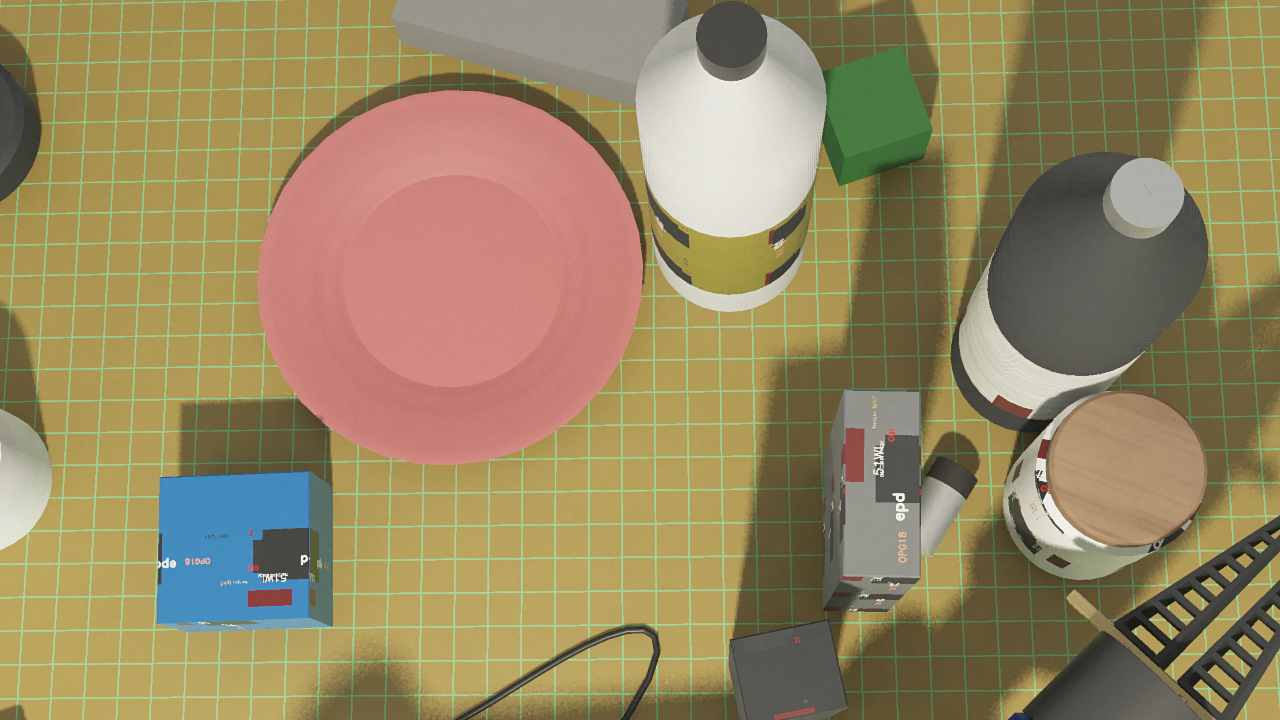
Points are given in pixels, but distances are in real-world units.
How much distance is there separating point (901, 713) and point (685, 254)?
0.916 ft

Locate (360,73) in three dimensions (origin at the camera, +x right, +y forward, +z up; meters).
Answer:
(-0.167, 1.137, 0.171)

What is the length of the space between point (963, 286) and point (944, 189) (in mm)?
59

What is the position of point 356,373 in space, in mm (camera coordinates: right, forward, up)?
(-162, 1088, -8)

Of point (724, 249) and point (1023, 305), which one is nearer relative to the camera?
point (1023, 305)

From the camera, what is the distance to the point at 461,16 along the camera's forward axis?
1099 millimetres

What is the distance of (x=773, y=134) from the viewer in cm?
84.9

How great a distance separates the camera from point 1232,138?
3.626ft

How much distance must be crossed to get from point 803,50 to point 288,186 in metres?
0.37

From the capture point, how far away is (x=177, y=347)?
1.10 metres

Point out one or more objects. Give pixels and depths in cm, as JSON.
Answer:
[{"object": "box", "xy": [872, 501], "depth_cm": 88.0}]

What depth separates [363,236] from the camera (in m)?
1.11

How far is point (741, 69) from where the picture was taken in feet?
2.63

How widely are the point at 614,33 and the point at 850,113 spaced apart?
0.14 meters

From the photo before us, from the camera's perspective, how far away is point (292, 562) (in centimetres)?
101.2

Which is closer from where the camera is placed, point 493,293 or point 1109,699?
point 1109,699

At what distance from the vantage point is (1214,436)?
1.07 meters

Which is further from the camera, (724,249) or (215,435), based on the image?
(215,435)
